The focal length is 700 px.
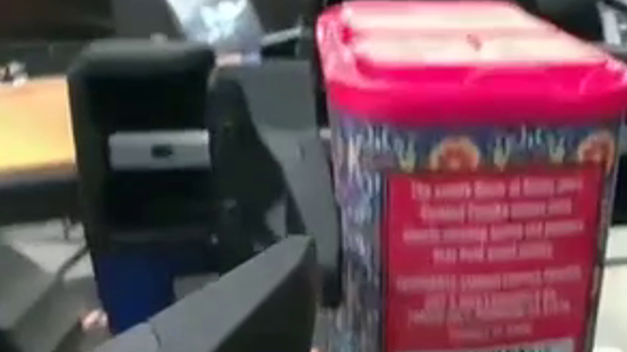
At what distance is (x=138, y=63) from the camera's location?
0.213 m

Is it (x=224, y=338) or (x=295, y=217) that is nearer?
(x=224, y=338)

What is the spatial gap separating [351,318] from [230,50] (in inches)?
35.10

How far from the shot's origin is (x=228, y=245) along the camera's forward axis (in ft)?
0.708

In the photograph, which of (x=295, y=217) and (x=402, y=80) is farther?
(x=295, y=217)

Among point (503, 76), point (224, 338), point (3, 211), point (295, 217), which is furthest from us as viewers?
point (3, 211)

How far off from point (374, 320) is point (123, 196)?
135 mm

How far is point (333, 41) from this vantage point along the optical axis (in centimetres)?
11.8

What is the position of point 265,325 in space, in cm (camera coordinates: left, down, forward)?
(0.5, 1.7, 8.5)

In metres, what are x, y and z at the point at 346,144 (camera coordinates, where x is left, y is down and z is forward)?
(-0.005, -0.005, 0.107)

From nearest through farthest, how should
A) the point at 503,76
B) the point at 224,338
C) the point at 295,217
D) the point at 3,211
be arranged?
1. the point at 224,338
2. the point at 503,76
3. the point at 295,217
4. the point at 3,211

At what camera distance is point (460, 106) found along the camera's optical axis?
0.323 feet

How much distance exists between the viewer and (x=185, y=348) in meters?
0.072

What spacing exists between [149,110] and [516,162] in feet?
0.475

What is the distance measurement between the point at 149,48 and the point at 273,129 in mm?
54

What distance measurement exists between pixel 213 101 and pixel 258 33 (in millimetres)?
935

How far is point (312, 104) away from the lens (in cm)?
19.0

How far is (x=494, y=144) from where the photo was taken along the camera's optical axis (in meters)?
0.101

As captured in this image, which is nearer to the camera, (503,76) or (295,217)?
(503,76)

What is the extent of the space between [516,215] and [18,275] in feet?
0.996

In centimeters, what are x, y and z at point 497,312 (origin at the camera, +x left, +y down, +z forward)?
(-3.0, 2.2, 11.1)

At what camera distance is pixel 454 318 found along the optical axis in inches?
4.36

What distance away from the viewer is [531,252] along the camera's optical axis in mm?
107
